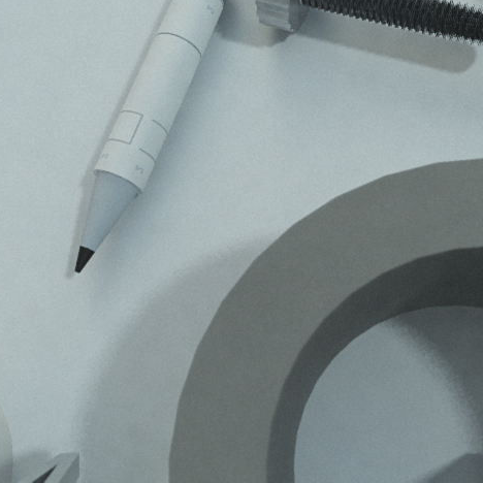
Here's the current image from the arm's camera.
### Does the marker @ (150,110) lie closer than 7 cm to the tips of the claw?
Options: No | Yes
No

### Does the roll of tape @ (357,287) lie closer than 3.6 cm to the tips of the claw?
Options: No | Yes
No

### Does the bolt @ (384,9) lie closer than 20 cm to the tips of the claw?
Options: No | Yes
Yes

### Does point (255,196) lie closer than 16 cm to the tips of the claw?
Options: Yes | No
Yes

